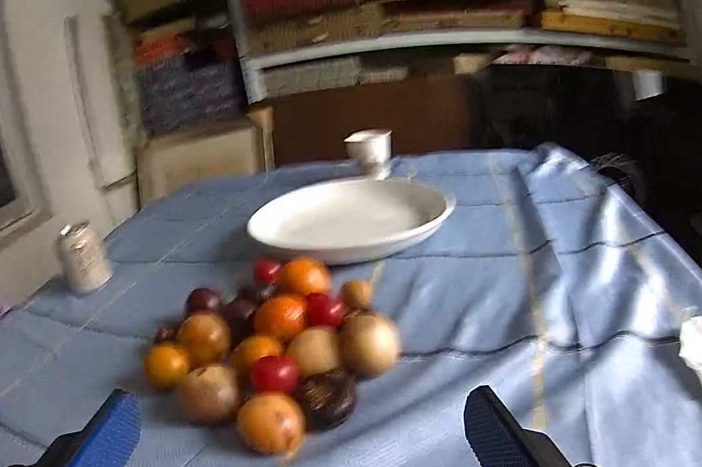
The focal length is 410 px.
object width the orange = 4.1 centimetres.
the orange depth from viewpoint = 22.8 centimetres.
